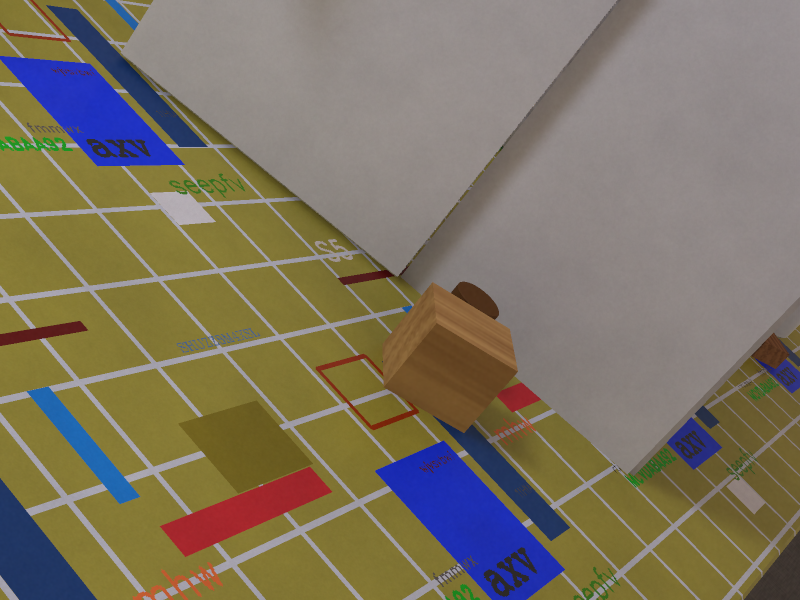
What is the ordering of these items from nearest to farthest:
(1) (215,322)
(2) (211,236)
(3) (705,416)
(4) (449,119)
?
1. (1) (215,322)
2. (2) (211,236)
3. (4) (449,119)
4. (3) (705,416)

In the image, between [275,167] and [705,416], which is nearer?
[275,167]

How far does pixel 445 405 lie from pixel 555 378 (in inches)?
4.10

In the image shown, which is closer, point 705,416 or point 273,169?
point 273,169

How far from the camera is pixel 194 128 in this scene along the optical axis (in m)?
0.68

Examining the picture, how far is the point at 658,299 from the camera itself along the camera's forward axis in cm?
65.1

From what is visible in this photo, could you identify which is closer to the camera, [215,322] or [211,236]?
[215,322]

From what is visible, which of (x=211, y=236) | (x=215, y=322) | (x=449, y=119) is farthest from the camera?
(x=449, y=119)

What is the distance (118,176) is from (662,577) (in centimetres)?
31.2

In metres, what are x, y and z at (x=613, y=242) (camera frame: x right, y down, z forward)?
(0.106, -0.029, 0.651)

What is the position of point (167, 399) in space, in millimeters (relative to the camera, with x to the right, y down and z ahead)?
(-85, 36, 479)

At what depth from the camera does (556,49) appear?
0.63 meters

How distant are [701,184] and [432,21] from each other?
153 millimetres

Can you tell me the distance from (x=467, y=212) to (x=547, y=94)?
0.241 ft

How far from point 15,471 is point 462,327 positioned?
23.8 centimetres

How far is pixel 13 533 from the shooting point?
1.250ft

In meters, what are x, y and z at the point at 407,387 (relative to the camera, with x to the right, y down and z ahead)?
(0.003, 0.039, 0.588)

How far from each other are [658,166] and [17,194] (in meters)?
0.30

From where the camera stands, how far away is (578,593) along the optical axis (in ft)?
1.82

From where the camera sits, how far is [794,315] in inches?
40.69

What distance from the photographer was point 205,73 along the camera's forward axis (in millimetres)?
676

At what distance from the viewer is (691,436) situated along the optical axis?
77.6 centimetres

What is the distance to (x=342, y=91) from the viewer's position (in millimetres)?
660
